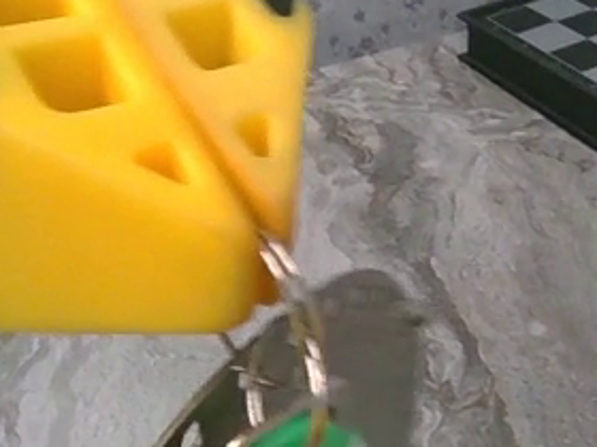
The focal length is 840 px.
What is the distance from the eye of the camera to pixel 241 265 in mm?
92

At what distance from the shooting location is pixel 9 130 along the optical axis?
8.7 cm

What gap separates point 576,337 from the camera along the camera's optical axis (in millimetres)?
453

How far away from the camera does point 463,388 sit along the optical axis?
0.44 metres

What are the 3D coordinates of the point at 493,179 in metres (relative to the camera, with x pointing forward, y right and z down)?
(0.577, 0.138, -0.031)

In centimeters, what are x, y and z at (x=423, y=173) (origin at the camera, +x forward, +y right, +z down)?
(59.2, 9.0, -3.6)

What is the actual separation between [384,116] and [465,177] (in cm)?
10.7

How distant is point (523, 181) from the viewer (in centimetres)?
57.0

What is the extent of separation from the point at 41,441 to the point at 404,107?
1.222ft

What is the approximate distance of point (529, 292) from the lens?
1.590 ft

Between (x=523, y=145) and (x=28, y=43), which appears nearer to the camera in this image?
(x=28, y=43)

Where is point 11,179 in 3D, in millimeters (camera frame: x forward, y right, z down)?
(89, -29, -5)

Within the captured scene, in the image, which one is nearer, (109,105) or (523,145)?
(109,105)

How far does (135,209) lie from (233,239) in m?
0.01

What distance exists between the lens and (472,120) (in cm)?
64.0

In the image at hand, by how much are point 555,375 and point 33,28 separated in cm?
39.1

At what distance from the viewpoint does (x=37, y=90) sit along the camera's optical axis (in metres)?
0.10

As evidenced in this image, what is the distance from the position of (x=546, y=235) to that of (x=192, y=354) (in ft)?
0.76

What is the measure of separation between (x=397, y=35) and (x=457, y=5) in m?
0.07

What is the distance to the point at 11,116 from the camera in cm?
8.7
